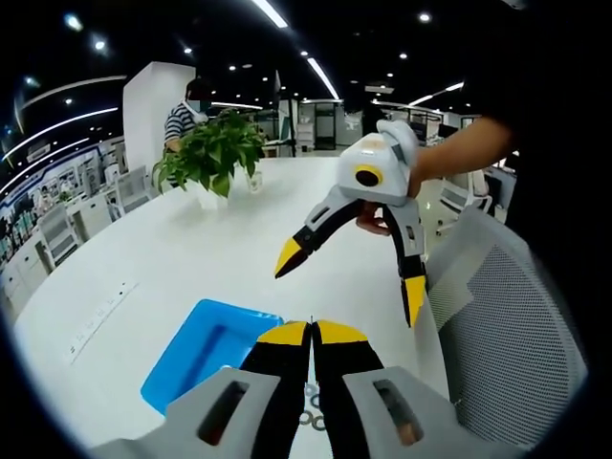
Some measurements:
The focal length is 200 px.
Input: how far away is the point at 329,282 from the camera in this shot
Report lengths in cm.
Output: Approximately 34.3 centimeters.
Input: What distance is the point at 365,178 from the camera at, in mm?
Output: It's about 182 millimeters away.
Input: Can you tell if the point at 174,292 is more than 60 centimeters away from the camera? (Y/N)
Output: N
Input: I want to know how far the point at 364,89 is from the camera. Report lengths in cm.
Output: Roughly 449.3 centimeters from the viewpoint.
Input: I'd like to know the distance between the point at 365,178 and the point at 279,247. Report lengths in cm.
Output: Roughly 30.2 centimeters in a straight line.
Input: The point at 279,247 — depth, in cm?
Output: Estimated at 44.5 centimeters.
